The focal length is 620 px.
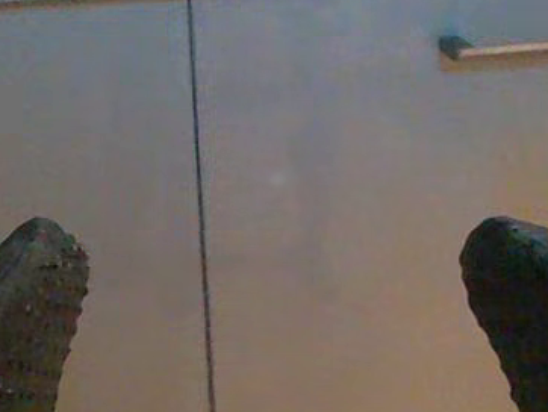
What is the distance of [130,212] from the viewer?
19.61 inches

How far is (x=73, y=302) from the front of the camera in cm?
9.4

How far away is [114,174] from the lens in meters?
0.48

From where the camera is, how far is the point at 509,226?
3.86 inches

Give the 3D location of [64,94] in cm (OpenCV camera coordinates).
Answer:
(-15.1, -8.0, 43.2)

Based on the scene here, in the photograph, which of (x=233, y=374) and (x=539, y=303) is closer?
(x=539, y=303)

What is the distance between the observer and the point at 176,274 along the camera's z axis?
0.54 m

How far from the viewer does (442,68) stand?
47.6cm

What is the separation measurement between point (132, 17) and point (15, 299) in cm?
37.0

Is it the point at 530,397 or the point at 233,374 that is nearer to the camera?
the point at 530,397

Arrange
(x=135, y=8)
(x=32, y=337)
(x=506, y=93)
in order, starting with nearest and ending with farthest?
1. (x=32, y=337)
2. (x=135, y=8)
3. (x=506, y=93)

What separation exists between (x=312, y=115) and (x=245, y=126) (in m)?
0.05

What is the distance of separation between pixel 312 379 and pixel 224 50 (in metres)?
0.37

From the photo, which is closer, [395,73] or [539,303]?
[539,303]

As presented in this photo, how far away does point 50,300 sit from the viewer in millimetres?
85

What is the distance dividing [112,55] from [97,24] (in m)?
0.02

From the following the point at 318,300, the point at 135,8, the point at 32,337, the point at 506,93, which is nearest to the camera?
the point at 32,337

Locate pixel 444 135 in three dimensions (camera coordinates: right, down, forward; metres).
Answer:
(0.137, -0.057, 0.510)

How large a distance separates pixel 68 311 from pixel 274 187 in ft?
1.38

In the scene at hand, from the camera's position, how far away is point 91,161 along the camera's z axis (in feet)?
1.53

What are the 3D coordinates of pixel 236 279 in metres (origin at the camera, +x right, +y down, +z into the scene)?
(-0.034, 0.066, 0.557)

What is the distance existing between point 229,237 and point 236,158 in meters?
0.08

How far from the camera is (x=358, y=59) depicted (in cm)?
46.0
